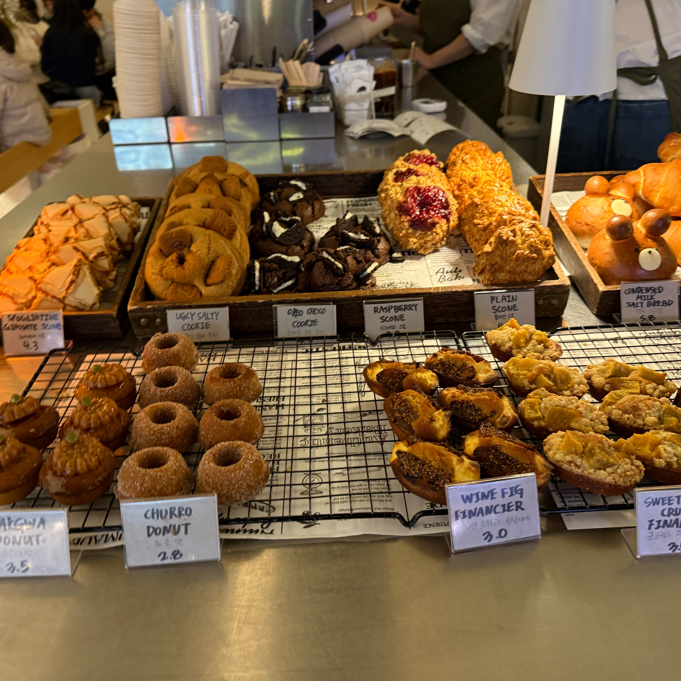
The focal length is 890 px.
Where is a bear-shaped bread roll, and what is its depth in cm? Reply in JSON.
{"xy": [632, 249], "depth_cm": 113.3}
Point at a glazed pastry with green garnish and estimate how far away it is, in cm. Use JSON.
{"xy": [77, 470], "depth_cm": 84.9}
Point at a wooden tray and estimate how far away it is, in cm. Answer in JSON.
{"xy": [343, 299], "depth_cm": 111.2}
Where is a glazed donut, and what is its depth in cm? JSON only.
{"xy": [154, 474], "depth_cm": 84.5}
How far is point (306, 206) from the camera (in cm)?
136.5
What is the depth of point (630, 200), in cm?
123.7
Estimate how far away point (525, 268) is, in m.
1.113
